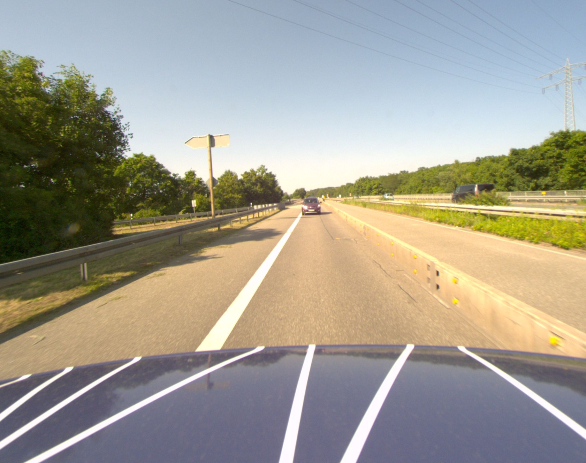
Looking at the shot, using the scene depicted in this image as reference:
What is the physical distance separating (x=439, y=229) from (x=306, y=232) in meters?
6.05

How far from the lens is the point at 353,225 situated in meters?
13.2

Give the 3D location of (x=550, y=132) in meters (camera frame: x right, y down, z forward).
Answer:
(29.26, -11.20, 29.99)

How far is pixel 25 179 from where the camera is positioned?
960 cm

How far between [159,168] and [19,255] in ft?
111

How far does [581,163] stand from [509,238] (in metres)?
29.4

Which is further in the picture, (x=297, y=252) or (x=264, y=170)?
(x=264, y=170)

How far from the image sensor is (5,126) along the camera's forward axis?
1017 cm

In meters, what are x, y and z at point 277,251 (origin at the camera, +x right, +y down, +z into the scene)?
(-0.43, 0.59, 9.26)

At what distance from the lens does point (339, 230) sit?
1404cm

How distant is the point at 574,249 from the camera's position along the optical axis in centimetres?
681

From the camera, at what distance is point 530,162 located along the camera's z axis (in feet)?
100.0

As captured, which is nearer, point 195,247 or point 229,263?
point 229,263

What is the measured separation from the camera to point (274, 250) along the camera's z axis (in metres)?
9.41

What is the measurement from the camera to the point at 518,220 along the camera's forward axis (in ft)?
36.2

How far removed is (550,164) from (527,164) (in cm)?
288

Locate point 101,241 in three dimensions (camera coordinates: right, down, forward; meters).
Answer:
(-8.15, 0.35, 13.18)

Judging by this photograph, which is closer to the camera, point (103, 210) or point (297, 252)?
point (297, 252)

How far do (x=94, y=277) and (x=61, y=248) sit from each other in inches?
187

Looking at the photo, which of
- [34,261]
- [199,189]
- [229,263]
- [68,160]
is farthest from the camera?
[199,189]

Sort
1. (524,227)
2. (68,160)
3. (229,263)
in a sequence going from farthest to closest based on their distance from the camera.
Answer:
1. (68,160)
2. (524,227)
3. (229,263)

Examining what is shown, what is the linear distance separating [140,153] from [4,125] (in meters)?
33.3

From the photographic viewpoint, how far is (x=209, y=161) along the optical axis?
717 inches
